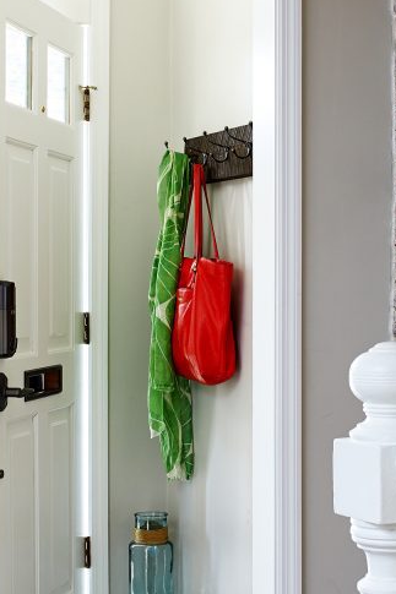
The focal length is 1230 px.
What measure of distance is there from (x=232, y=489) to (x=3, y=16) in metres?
1.63

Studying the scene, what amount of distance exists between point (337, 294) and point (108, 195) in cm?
136

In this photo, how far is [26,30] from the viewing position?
3.79 metres

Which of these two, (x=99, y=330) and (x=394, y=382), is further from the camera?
(x=99, y=330)

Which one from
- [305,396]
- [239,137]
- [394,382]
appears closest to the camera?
[394,382]

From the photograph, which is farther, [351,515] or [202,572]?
[202,572]

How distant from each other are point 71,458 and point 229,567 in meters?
0.67

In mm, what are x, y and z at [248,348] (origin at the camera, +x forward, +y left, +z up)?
(3908, -160, -163)

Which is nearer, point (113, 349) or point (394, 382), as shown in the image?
point (394, 382)

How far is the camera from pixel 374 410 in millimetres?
1591

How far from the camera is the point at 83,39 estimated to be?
14.0 ft

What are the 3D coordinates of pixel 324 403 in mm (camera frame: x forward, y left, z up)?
(3146, -324, -273)

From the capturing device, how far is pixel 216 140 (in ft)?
13.1

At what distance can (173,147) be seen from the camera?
4409 mm

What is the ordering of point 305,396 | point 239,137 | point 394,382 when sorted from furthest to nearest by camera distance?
point 239,137, point 305,396, point 394,382

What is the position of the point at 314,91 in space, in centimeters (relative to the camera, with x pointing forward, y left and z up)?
(313, -30, 52)

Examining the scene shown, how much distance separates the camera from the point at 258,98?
3171 mm

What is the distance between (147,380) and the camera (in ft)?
14.4

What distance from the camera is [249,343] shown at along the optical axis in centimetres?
389

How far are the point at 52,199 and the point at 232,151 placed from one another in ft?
1.98

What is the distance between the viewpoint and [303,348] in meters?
3.13

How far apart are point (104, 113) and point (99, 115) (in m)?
0.02

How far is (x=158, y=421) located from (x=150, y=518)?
35cm
